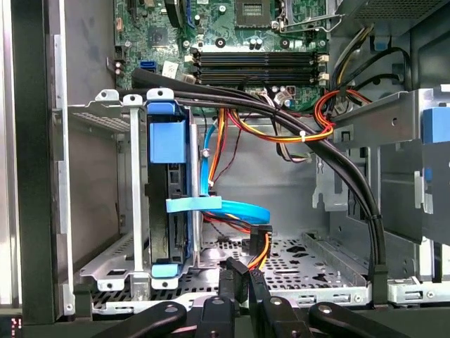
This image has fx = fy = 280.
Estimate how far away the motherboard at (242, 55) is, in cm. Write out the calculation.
Actual span ≈ 23.2 cm
Edges: (115, 55), (323, 55)
Apparent span = 323 - 115 = 208 px
Distance from the camera = focal length · actual span / apparent span = 280 · 23.2 / 208 = 31.2 cm
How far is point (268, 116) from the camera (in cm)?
26.3
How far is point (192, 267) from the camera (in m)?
0.194
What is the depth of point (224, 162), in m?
0.338
